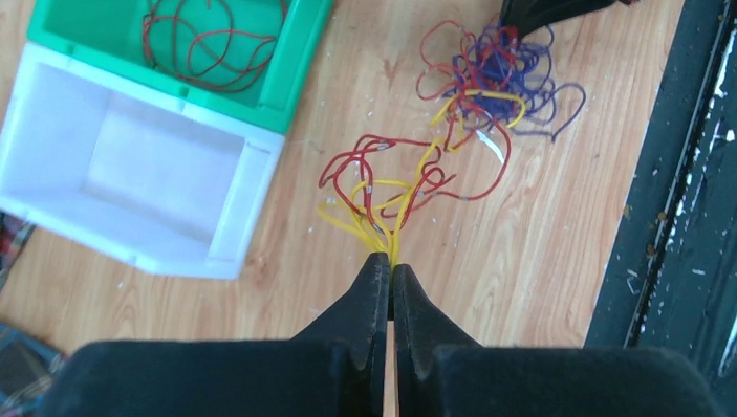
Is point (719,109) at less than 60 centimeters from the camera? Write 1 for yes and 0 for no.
1

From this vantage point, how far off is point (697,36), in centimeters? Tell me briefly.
Point (697,36) appears at a camera distance of 32.5 centimeters.

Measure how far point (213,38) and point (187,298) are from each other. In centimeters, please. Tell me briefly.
The estimated distance from point (187,298) to point (213,38) is 22.3 centimeters.

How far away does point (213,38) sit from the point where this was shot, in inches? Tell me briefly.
Along the camera's viewing axis, point (213,38) is 15.1 inches out.

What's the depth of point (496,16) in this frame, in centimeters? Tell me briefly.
Point (496,16) appears at a camera distance of 34.5 centimeters.

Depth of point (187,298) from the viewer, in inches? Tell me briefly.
Point (187,298) sits 15.9 inches from the camera.

